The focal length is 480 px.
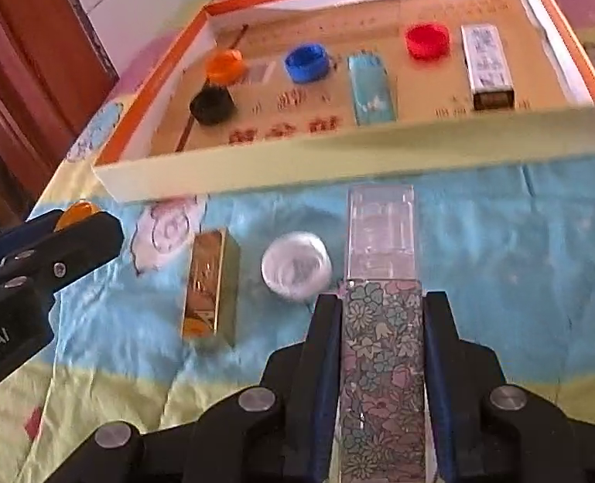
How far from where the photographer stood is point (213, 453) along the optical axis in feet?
0.226

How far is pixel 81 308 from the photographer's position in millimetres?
257

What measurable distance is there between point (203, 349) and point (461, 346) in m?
0.146

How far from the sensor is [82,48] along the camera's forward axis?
0.410 m

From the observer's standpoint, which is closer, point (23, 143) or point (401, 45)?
point (401, 45)

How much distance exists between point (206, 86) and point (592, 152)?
0.915ft

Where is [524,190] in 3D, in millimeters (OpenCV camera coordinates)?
(108, -23, 208)

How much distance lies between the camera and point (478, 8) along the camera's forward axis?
32.3 centimetres

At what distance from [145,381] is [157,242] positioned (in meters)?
0.086

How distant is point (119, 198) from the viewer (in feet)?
0.984

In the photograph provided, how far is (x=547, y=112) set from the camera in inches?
7.57

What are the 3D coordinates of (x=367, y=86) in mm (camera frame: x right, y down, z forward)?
(41, -93, 273)

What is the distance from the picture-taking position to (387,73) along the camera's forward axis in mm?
294

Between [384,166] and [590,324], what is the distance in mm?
128

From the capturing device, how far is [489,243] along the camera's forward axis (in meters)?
0.198

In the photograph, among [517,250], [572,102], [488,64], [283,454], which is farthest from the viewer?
[488,64]

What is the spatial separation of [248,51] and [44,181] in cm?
27.1

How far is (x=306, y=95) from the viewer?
307 mm

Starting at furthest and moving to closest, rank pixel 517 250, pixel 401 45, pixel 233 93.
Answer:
pixel 233 93 > pixel 401 45 > pixel 517 250

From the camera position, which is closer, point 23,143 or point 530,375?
point 530,375

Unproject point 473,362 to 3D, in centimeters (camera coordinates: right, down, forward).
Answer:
(3.4, 2.5, 8.7)
